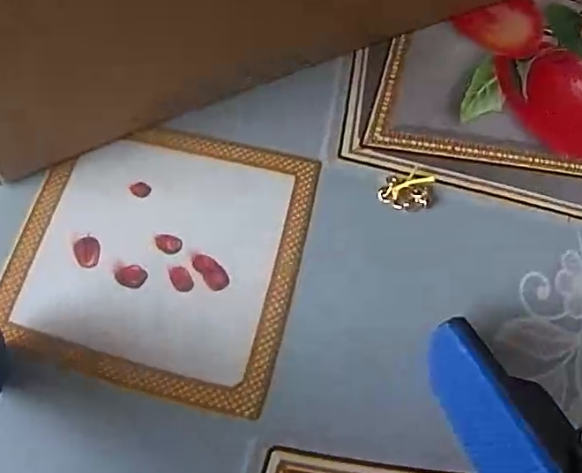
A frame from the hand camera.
Input: camera to point (534,164) distance pls
Answer in centimetres.
Output: roughly 14.9 cm
Input: From the camera's point of view, is point (312,11) more than 22 cm away?
Output: no
Input: Which has the larger depth value, point (371,306) or point (471,364)?
Output: point (371,306)
Input: Estimate the distance that separates point (471,364) and point (481,206). Answer in centimetres.
Output: roughly 5.5 cm
Input: Checking: how far is point (481,206) from my camera right now in centimetres?
Output: roughly 14.1 cm
